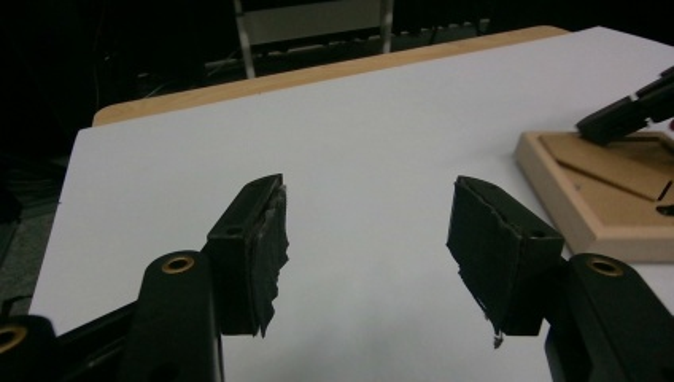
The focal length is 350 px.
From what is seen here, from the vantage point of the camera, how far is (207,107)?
0.40 metres

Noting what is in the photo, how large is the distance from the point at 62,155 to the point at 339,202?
63.42 inches

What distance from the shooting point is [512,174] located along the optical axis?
0.987 feet

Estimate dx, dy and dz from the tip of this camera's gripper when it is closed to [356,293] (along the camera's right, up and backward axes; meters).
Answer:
(0.003, -0.056, -0.102)

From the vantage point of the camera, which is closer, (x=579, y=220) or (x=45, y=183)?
(x=579, y=220)

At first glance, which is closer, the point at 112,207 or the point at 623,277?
the point at 623,277

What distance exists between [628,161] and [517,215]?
0.26 meters

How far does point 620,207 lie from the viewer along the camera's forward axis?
230mm

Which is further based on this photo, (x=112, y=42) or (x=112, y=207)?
(x=112, y=42)

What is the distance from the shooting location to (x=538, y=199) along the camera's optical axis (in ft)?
0.91

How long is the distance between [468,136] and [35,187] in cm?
168.0

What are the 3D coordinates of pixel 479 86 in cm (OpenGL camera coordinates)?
(17.8, 13.1, -43.0)

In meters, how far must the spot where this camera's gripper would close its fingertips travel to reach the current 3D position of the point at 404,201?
0.17

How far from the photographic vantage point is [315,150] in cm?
33.3

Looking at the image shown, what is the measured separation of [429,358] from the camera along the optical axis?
185 mm

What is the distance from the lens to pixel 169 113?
0.39 m

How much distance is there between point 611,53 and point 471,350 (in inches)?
21.73

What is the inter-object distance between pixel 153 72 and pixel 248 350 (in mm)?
1729

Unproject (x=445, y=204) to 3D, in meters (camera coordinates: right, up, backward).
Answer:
(0.086, -0.010, -0.274)

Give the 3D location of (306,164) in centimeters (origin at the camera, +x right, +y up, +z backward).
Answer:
(-2.9, 2.5, -31.7)

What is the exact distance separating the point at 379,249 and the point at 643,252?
0.17 m

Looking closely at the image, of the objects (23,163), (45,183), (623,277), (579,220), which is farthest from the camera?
(45,183)

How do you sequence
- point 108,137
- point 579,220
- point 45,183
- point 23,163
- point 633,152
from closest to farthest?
1. point 579,220
2. point 633,152
3. point 108,137
4. point 23,163
5. point 45,183

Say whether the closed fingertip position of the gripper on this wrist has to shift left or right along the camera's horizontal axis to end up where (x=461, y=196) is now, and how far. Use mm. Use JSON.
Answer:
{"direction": "right", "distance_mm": 26}

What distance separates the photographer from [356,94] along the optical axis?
1.374ft

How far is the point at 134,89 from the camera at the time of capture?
156.8cm

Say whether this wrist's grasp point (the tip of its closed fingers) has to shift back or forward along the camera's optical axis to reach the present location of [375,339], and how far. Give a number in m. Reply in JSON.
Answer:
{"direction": "forward", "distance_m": 0.080}
